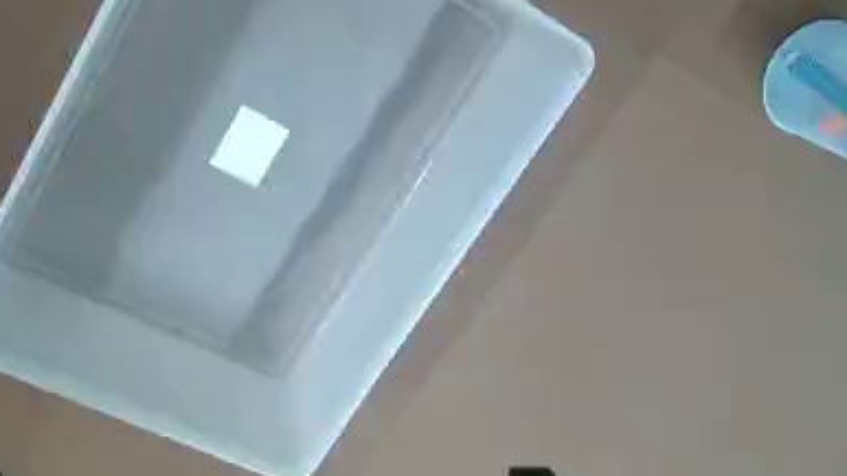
Q: What width must the gripper clear to close on the white label located at column 253, row 139 in meters? Round it. Return JSON.
A: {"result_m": 0.03}
Q: Estimate the camera's range to the white label located at column 253, row 139. Measure in meters. Round it. Return JSON.
A: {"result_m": 0.55}
